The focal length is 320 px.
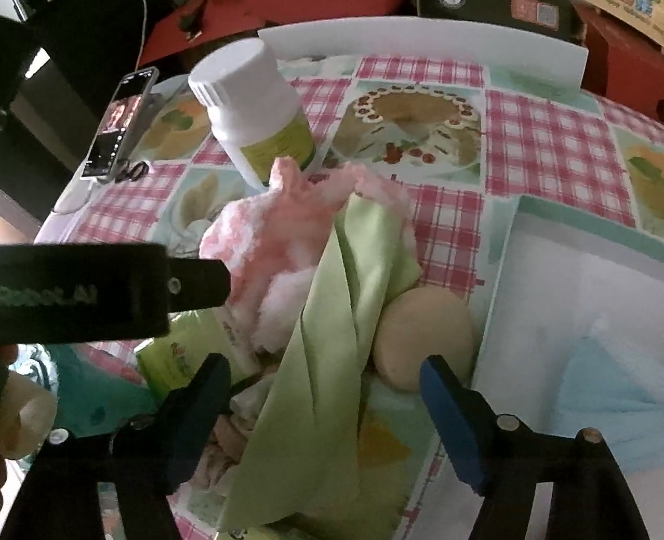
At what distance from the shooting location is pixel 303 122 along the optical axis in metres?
0.18

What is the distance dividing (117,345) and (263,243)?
148 mm

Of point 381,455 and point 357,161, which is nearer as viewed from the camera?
point 381,455

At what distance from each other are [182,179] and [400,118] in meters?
0.19

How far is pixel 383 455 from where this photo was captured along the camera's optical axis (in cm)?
13.0

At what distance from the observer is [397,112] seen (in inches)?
9.15

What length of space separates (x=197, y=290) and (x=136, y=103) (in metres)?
0.35

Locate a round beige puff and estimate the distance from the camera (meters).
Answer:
(423, 340), 0.135 meters

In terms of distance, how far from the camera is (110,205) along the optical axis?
0.27 meters

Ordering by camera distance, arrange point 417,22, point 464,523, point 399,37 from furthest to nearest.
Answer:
point 399,37 > point 417,22 > point 464,523

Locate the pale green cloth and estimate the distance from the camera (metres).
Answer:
(343, 337), 0.134 metres

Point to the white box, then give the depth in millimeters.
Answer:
(506, 280), 151 millimeters

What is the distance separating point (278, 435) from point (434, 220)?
144 mm

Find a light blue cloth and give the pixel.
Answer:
[623, 394]

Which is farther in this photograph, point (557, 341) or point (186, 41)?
point (186, 41)

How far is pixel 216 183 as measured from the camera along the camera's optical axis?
0.24m

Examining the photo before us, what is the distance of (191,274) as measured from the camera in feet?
0.33

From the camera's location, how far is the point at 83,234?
0.26 meters

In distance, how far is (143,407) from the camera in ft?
0.44

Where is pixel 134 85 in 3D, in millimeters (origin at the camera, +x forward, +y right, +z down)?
(307, -257, -244)

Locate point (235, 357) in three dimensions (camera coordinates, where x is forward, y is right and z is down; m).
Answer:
(0.138, -0.044, 0.040)
